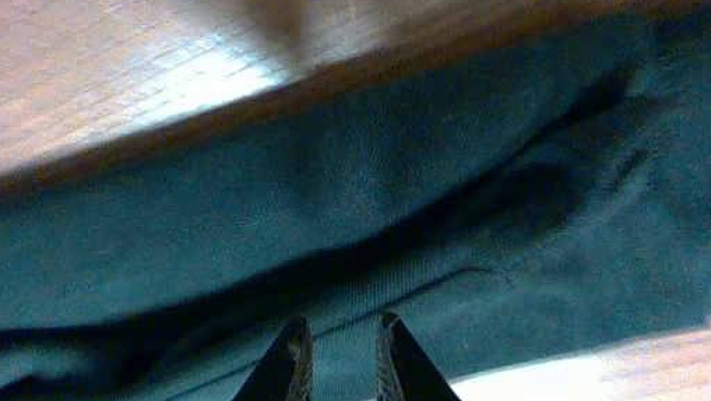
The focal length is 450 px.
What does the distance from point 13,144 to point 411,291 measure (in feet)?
0.382

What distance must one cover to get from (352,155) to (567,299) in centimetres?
8.1

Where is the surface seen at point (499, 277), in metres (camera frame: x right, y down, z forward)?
(0.039, 0.021, 0.125)

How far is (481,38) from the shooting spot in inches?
4.55

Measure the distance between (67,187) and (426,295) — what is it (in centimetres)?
10.3

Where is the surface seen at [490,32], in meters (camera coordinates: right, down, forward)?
(0.034, -0.043, 0.115)

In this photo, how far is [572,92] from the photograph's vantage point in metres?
0.111

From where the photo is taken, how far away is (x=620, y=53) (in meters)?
0.107

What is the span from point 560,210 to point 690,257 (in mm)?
51

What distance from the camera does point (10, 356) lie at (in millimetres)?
134

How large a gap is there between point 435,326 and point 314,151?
2.65 inches

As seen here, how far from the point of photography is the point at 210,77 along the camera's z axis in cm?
11.5

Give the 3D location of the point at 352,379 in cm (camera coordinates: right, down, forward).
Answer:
(-0.1, 6.0, 15.4)

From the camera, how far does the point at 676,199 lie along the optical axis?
12.1 centimetres

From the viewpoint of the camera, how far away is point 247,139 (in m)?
0.115

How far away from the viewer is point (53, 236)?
121 millimetres

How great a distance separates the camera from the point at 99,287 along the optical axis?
0.418 feet

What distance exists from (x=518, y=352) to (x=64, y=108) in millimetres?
156
